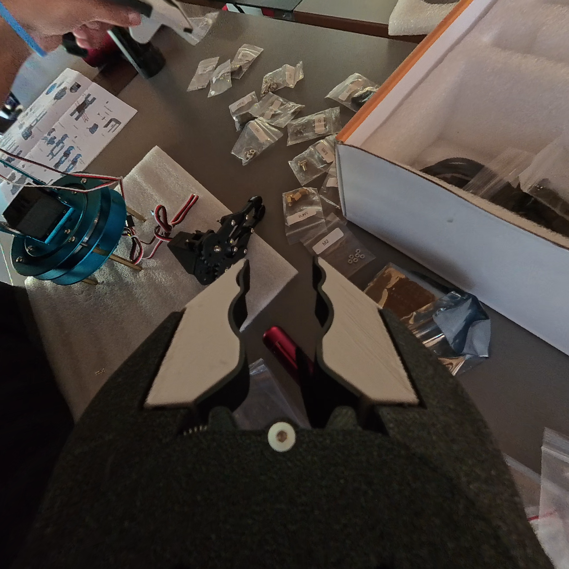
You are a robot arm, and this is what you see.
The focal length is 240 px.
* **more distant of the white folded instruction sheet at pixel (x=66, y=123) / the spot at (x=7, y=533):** the white folded instruction sheet at pixel (x=66, y=123)
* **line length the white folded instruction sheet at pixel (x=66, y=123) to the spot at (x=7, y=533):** 63.1 centimeters
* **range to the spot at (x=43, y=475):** 20.5 centimeters
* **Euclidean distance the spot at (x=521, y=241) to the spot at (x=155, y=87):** 56.6 centimeters
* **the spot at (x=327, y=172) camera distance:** 24.8 centimeters
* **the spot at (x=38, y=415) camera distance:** 23.1 centimeters
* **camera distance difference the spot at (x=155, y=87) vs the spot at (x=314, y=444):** 37.2 centimeters
